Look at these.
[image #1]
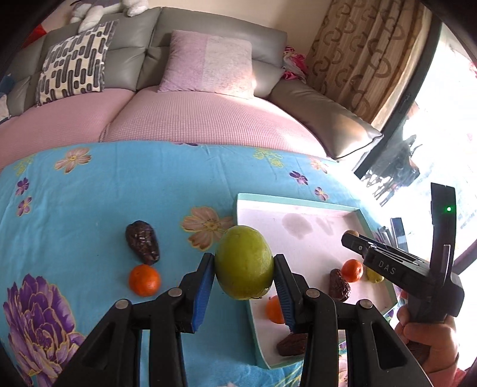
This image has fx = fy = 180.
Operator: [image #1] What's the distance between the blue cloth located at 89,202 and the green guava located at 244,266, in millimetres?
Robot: 255 millimeters
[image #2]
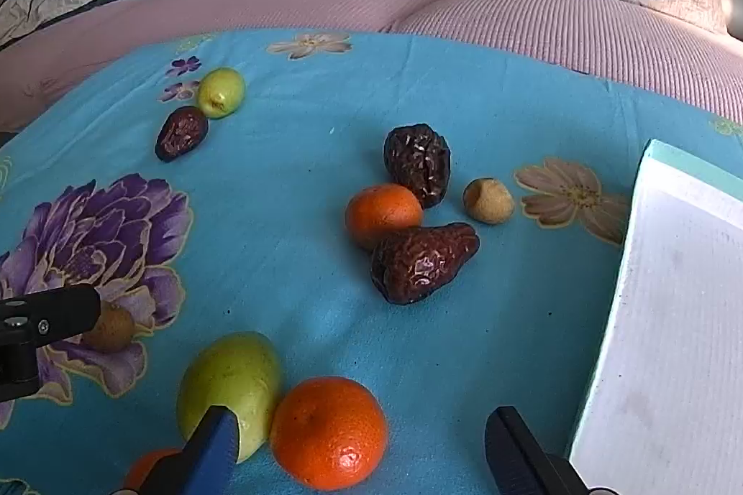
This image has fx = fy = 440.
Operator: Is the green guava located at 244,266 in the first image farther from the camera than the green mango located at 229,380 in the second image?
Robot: no
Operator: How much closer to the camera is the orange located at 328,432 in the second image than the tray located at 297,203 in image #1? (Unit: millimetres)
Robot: 173 millimeters
